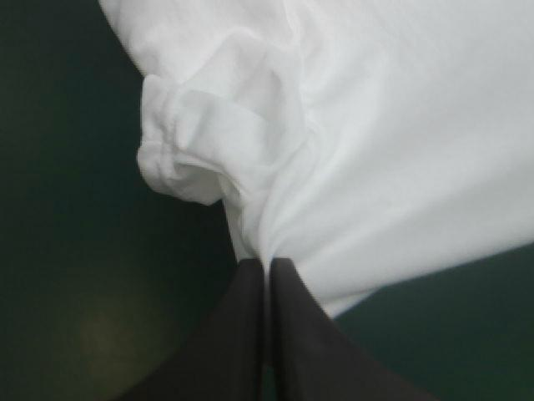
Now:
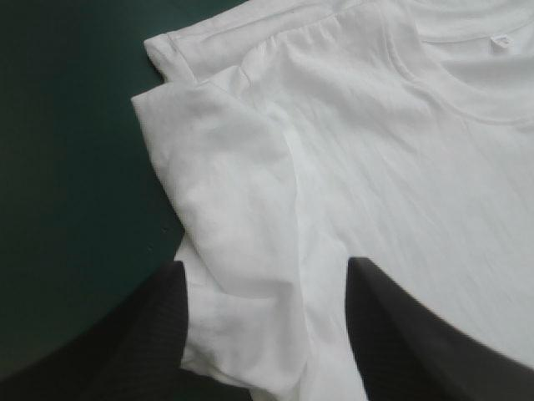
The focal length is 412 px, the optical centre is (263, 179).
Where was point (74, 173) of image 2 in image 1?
[89, 206]
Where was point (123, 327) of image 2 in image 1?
on the gripper
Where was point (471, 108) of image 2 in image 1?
out of view
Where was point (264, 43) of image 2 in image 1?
out of view
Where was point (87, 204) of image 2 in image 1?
[111, 240]
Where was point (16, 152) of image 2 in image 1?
[18, 190]
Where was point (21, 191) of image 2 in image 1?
[35, 236]
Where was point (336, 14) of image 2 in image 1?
out of view
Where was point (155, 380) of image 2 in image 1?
on the gripper
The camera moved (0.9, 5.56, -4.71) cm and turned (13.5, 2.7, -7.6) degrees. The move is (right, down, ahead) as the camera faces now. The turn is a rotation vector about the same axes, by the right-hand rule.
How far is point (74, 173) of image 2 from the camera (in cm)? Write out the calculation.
In image 1: (89, 206)
Lens distortion: small
With the camera's turn undone = (89, 206) rotated by (-13.5, -2.7, 7.6) degrees = (50, 282)
Disparity in y = 282 − 173 = 109 px
Pixels from centre = 282 − 179 = 103 px
Depth = (focal length × move down − pixels from centre × move ahead) / disparity = (412 × 5.56 − 103 × (-4.71)) / 109 = (2290.72 − (-485.13)) / 109 = 2775.85 / 109 = 25.5 cm
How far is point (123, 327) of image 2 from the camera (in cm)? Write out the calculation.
In image 1: it moves with the camera, so can't triangulate
Depth by eye ≈ 8.2 cm
